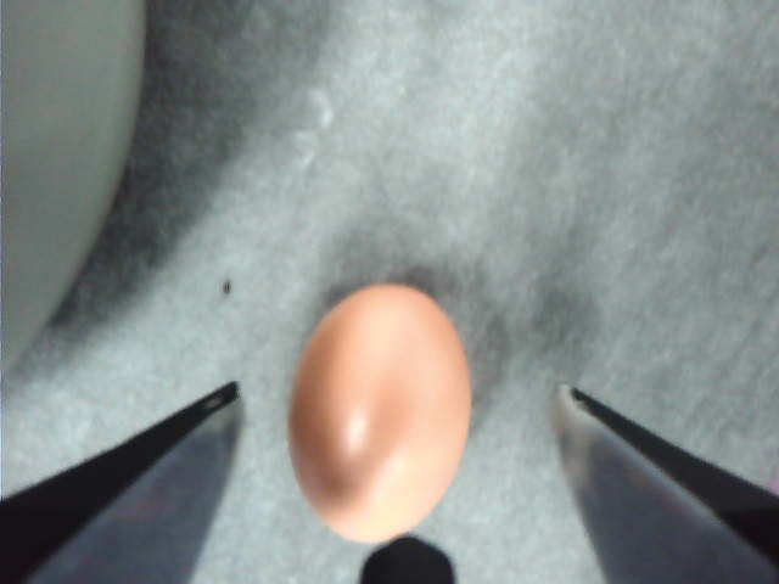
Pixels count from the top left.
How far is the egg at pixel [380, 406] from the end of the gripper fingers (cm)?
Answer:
1.4 centimetres
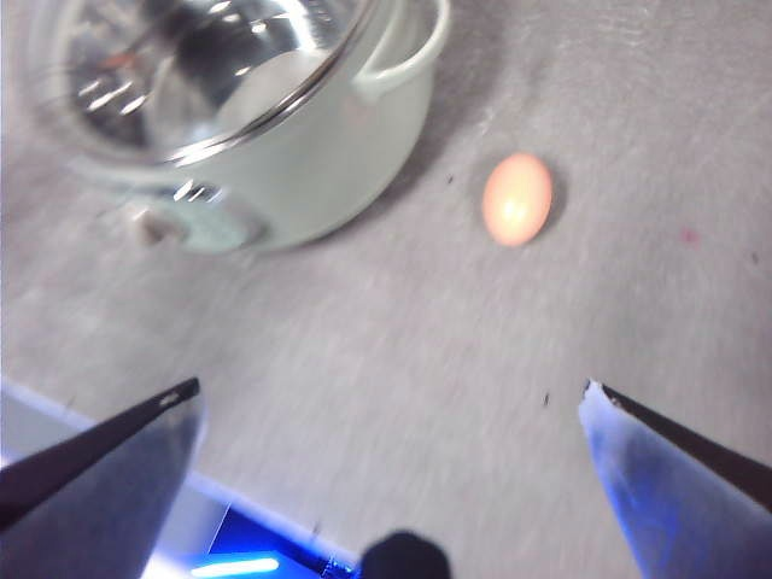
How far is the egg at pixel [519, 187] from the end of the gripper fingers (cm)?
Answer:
23.7 centimetres
